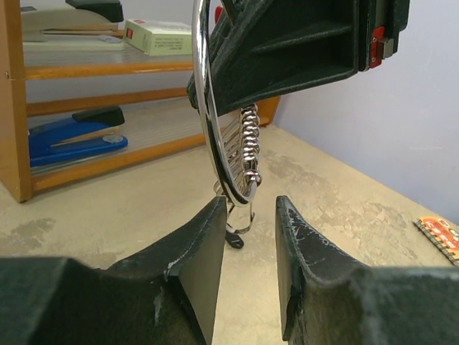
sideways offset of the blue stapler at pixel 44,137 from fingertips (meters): 0.28 left
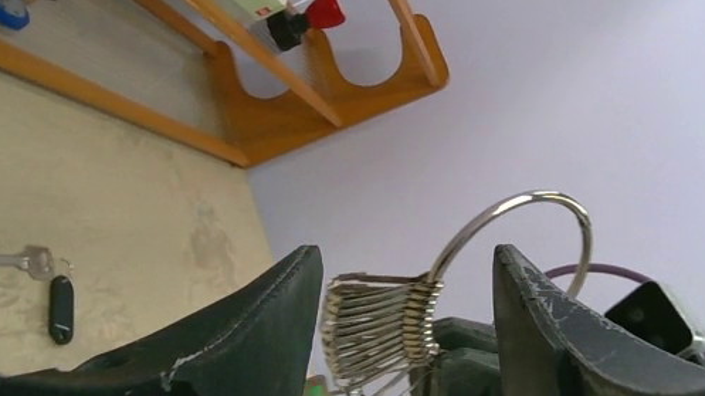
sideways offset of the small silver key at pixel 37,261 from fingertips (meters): 0.27 left
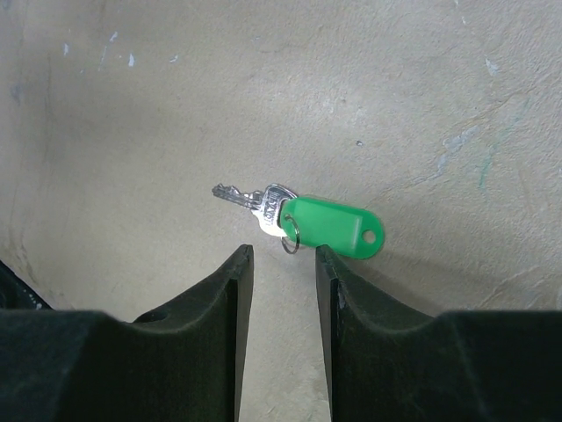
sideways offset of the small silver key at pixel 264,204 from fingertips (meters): 0.01 left
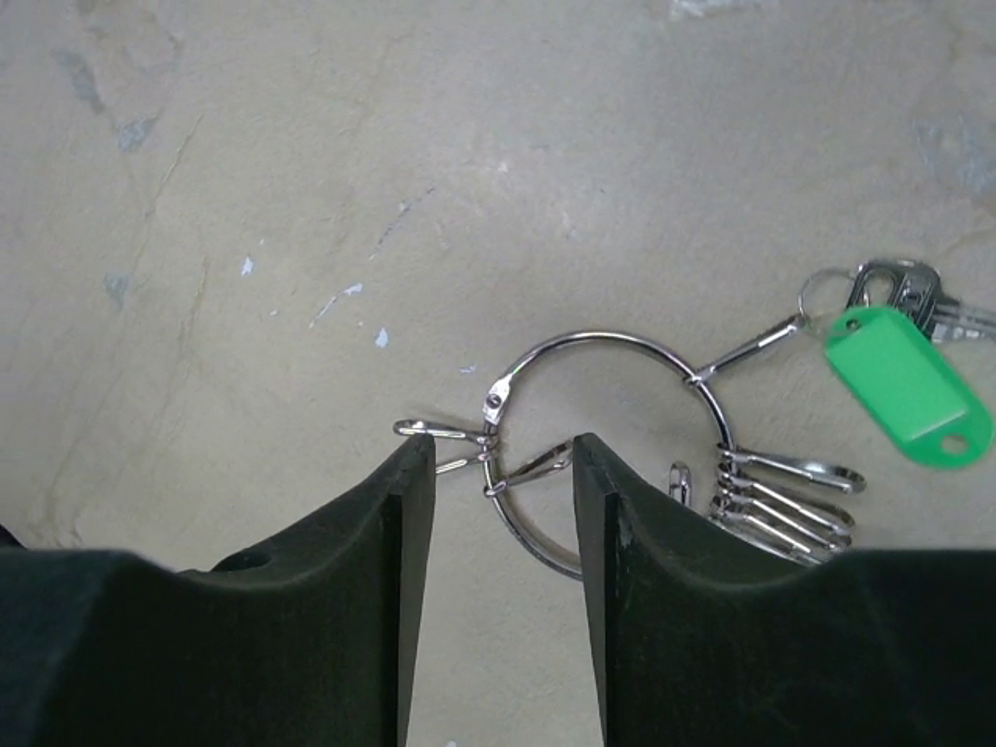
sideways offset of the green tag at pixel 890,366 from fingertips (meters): 0.10 right
